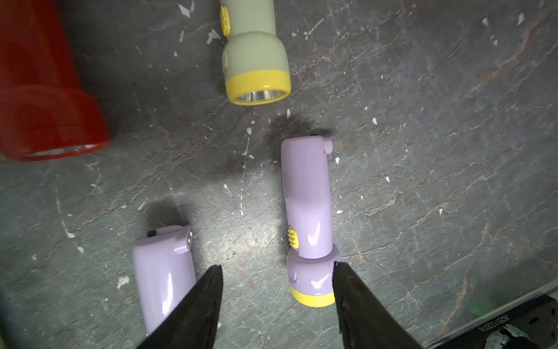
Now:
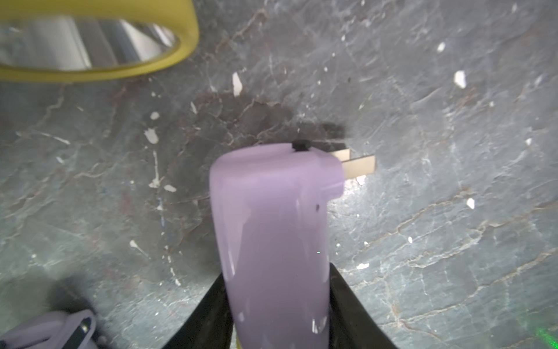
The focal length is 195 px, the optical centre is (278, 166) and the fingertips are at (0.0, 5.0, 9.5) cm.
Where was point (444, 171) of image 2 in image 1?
[373, 160]
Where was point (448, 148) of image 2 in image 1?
[373, 150]
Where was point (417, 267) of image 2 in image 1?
[367, 215]
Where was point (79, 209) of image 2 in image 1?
[205, 163]
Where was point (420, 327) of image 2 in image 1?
[372, 260]
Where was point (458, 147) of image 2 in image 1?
[378, 150]
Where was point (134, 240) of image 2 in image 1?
[226, 183]
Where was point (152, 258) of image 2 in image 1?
[232, 195]
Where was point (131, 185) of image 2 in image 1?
[234, 153]
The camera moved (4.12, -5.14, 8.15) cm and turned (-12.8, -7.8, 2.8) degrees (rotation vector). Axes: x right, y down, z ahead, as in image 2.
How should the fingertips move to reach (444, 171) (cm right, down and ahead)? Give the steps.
Same point in image 1: (373, 160)
Lens distortion: small
Without the rotation = (373, 160) rotated by (12.8, 7.8, -2.8) degrees = (411, 107)
Parallax in y = 107 - 171 = -64 px
Pixels from centre = 107 - 166 = -59 px
Depth = (focal length · move down - pixels from centre · move ahead) / parallax = (195 · (-5.14) - (-59) · 8.15) / (-64) = (-1002.3 - (-480.85)) / (-64) = -521.45 / (-64) = 8.1 cm
Right of the camera = (x - centre x) · depth / focal length = (444 - 278) · 8.1 / 195 = 6.9 cm
Down from the camera = (y - centre y) · depth / focal length = (171 - 166) · 8.1 / 195 = 0.2 cm
Offset = (right, down, depth) - fingertips = (6.9, 0.2, 8.1) - (0.0, 5.0, 9.5) = (6.9, -4.8, -1.4) cm
If I closed now, would that point be between the fingertips? no
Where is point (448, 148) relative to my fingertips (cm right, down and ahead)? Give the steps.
Same point in image 1: (373, 150)
Lens distortion: small
Without the rotation = (373, 150) rotated by (12.8, 7.8, -2.8) degrees = (412, 95)
Parallax in y = 95 - 148 = -53 px
Pixels from centre = 95 - 166 = -71 px
Depth = (focal length · move down - pixels from centre · move ahead) / parallax = (195 · (-5.14) - (-71) · 8.15) / (-53) = (-1002.3 - (-578.65)) / (-53) = -423.65 / (-53) = 8.0 cm
Right of the camera = (x - centre x) · depth / focal length = (448 - 278) · 8.0 / 195 = 7.0 cm
Down from the camera = (y - centre y) · depth / focal length = (148 - 166) · 8.0 / 195 = -0.7 cm
Offset = (right, down, depth) - fingertips = (7.0, -0.7, 8.0) - (0.0, 5.0, 9.5) = (7.0, -5.7, -1.5) cm
If I closed now, would that point be between the fingertips? no
